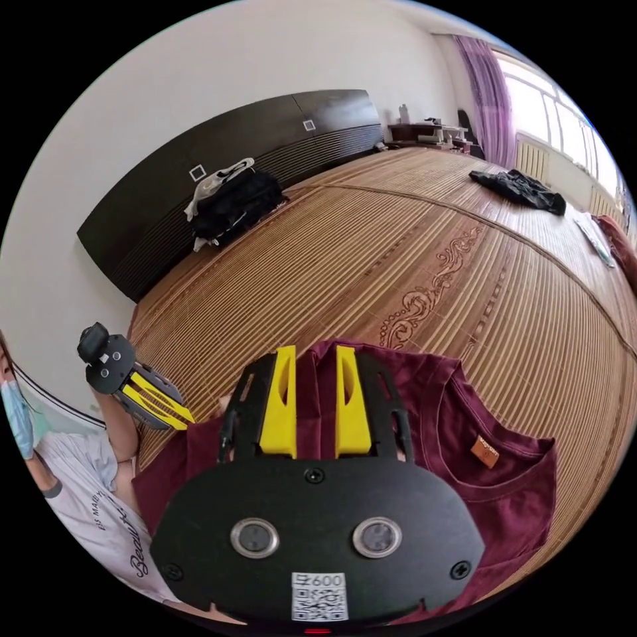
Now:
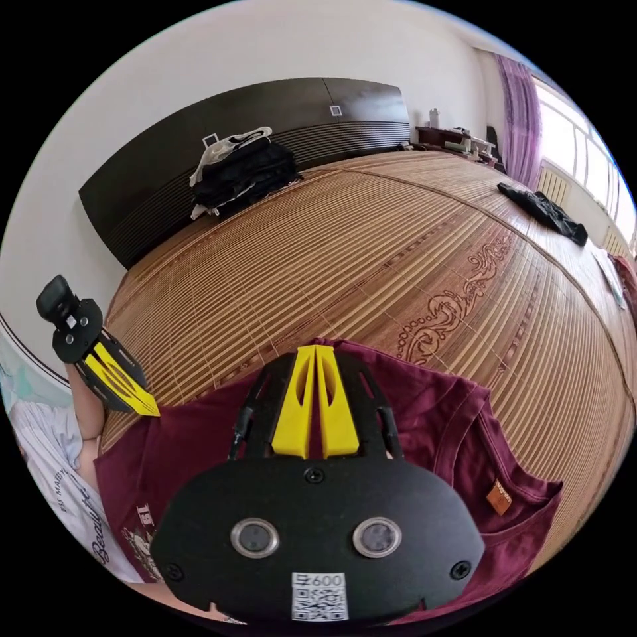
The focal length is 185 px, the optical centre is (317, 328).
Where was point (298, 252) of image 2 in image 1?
[295, 273]
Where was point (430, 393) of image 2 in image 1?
[407, 370]
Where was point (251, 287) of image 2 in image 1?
[261, 307]
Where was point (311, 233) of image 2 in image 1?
[303, 254]
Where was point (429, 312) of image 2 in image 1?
[403, 307]
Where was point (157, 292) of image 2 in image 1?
[176, 321]
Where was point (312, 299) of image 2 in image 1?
[311, 311]
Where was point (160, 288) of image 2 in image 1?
[178, 317]
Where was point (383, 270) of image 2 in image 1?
[365, 278]
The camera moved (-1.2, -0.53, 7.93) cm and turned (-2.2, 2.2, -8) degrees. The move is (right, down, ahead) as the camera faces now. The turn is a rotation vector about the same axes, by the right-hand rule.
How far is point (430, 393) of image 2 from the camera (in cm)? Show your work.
Same point in image 1: (407, 370)
Lens distortion: too large to triangulate
Depth by eye ~ 17.4 cm
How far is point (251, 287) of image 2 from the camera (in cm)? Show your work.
Same point in image 1: (261, 307)
Lens distortion: small
With the camera's turn undone = (261, 307) rotated by (2.2, -2.2, 8) degrees = (257, 291)
Disparity in x = 257 - 251 = 6 px, too small to triangulate
Depth by eye ~ 34.1 cm
